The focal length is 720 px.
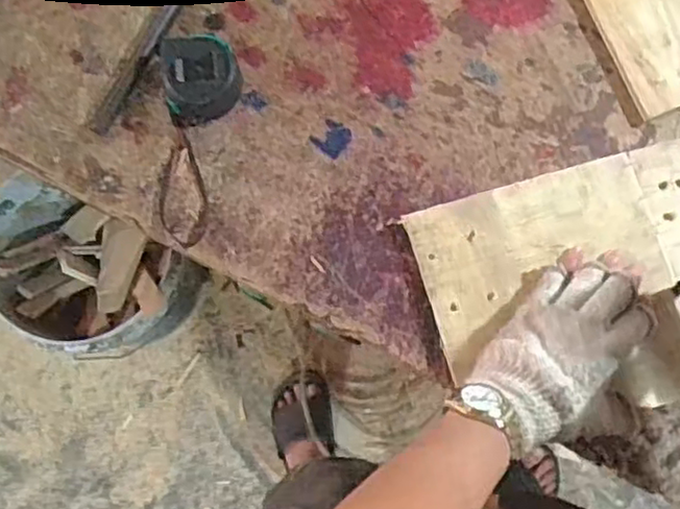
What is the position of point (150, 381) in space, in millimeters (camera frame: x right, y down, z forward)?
(-329, 220, 1254)

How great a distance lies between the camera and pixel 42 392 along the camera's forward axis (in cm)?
122.9

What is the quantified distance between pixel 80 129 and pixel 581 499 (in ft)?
3.349

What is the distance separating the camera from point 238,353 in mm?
1269

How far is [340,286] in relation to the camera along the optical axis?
1.864 feet

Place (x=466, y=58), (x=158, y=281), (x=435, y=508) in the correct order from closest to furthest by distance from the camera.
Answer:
(x=435, y=508)
(x=466, y=58)
(x=158, y=281)

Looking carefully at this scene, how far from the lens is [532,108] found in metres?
0.588

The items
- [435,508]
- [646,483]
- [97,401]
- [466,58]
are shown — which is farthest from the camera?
[97,401]

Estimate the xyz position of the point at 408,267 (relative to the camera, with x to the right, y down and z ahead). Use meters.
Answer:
(0.054, 0.010, 0.570)

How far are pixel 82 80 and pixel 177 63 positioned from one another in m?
0.096

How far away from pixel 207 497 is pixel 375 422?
0.314 meters

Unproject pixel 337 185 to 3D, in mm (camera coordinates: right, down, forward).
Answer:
(-2, -56, 581)

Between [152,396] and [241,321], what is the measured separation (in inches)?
7.85

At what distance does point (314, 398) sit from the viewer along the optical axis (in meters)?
1.235

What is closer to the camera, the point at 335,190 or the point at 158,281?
the point at 335,190

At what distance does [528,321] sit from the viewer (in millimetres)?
518

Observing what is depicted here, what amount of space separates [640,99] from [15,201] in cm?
83.6

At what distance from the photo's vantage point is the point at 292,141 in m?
0.586

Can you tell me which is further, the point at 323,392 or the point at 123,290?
the point at 323,392

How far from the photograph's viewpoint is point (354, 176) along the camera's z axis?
1.911 feet

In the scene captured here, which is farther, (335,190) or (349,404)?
(349,404)

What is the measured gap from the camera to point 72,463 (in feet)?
4.014

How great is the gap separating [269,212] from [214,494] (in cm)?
80.4
